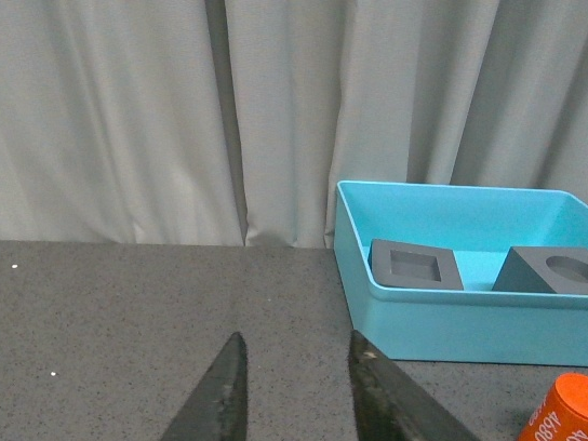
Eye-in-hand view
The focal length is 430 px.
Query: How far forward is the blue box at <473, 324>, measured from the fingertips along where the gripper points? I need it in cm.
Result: Projected onto the approach axis, the distance from the fingertips to the blue box at <473, 324> comes to 25.5 cm.
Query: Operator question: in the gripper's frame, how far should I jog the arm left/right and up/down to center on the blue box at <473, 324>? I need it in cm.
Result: To center the blue box at <473, 324> on the tool axis, the gripper moves 21.0 cm to the right and 19.2 cm down.
